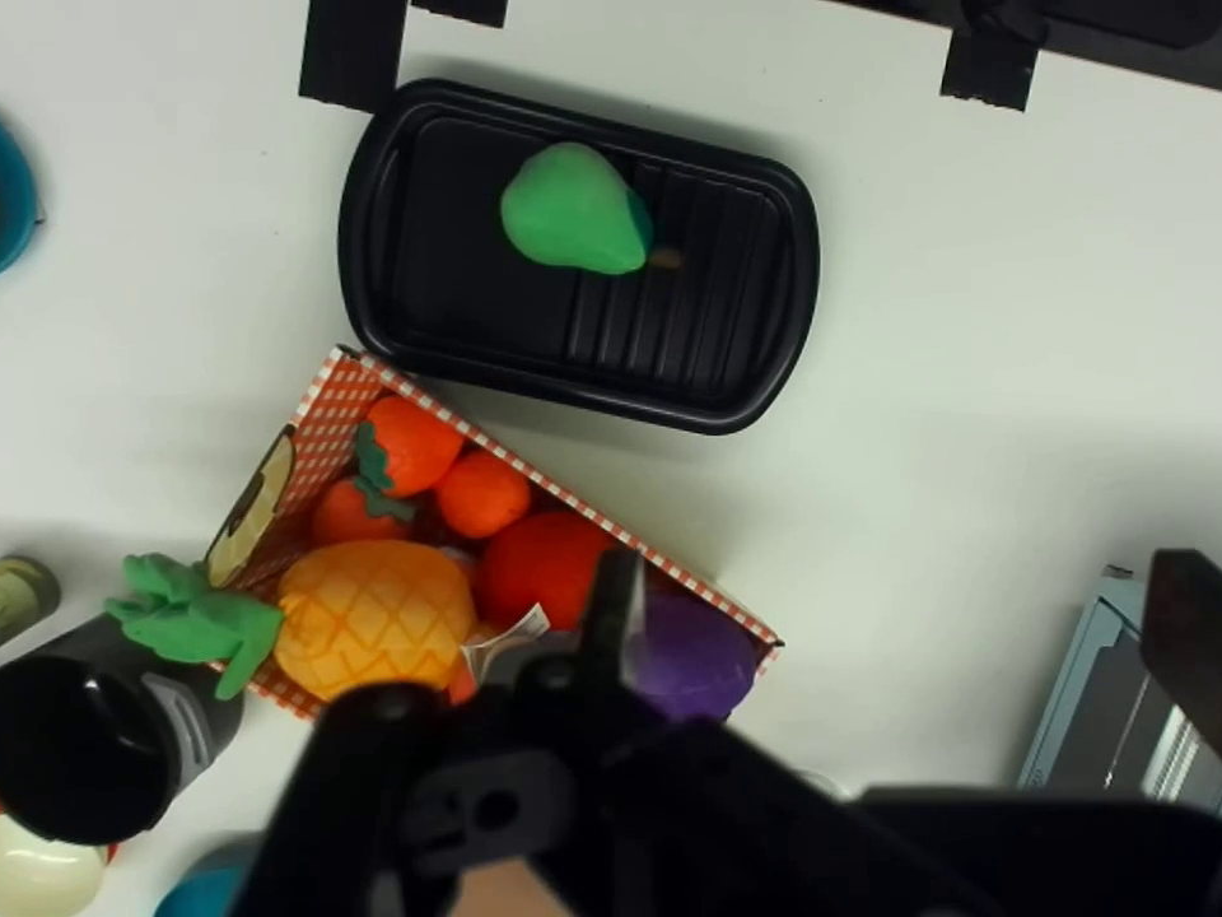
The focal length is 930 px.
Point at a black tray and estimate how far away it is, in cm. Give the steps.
Position in the image: (732, 363)
Opposite edges: (340, 204), (811, 320)
Size in pixels = sqrt((811 - 340)^2 + (320 - 204)^2) = 485 px
Actual size: about 25.9 cm
Depth = focal length * actual size / size in pixels = 930 * 25.9 / 485 = 49.7 cm
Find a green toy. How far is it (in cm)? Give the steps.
Position in the image: (573, 210)
Opposite edges: (500, 194), (650, 218)
Size in pixels = sqrt((650 - 500)^2 + (218 - 194)^2) = 152 px
Actual size: about 7.7 cm
Depth = focal length * actual size / size in pixels = 930 * 7.7 / 152 = 47.1 cm
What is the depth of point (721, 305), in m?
0.530
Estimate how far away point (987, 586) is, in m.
0.594
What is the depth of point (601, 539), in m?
0.511
